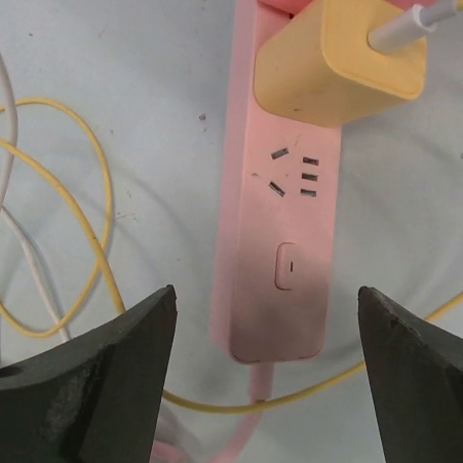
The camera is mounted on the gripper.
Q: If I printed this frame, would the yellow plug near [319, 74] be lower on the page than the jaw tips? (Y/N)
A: N
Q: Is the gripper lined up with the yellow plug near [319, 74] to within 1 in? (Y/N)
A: N
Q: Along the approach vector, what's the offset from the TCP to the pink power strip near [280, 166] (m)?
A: roughly 0.038 m
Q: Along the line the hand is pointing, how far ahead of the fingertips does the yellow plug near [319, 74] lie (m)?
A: roughly 0.033 m
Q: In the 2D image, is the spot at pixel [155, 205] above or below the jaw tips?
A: above
